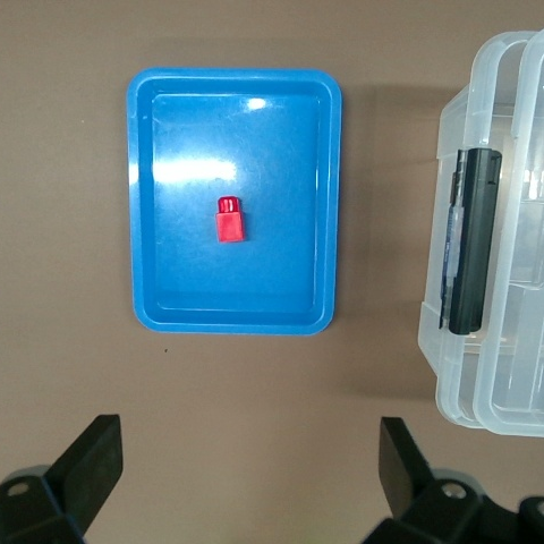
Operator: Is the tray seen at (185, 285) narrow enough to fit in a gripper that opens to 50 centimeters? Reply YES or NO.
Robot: YES
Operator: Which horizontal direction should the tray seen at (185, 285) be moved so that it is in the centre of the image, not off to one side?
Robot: right
